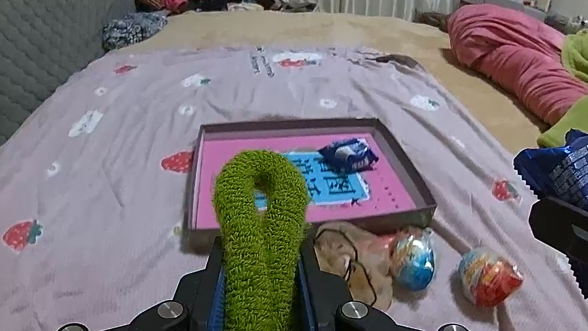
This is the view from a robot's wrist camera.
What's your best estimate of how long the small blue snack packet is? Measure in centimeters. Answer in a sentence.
That's around 7.7 centimetres.
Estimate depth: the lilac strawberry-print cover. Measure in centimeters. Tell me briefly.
Somewhere near 41.3 centimetres.
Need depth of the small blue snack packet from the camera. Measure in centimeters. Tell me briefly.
Somewhere near 46.1 centimetres.
